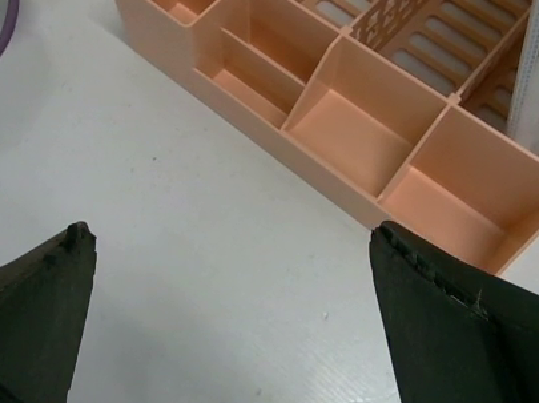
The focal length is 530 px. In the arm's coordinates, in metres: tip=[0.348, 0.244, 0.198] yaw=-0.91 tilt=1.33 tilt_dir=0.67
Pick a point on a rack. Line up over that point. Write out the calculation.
Rack: at (338, 83)
Where the gripper would land: (245, 342)
Offset right in the picture ~ 0.070 m
Offset up in the picture ~ 0.168 m
Picture right, in the arm's axes = (cos(yaw), sin(yaw)) = (cos(-0.91), sin(-0.91)) = (0.614, -0.790)
Picture up, in the arm's axes = (-sin(yaw), cos(yaw)) = (0.790, 0.614)
Move = offset right * picture right + offset up * picture up = 0.070 * (0.614, -0.790) + 0.168 * (0.790, 0.614) = (0.176, 0.048) m
Target = tip + move = (0.348, 0.244) + (0.176, 0.048) = (0.524, 0.292) m
Length of the move = sqrt(0.176**2 + 0.048**2) = 0.182 m
Lined up before the move (within 0.02 m)? 0.182 >= 0.02, so no
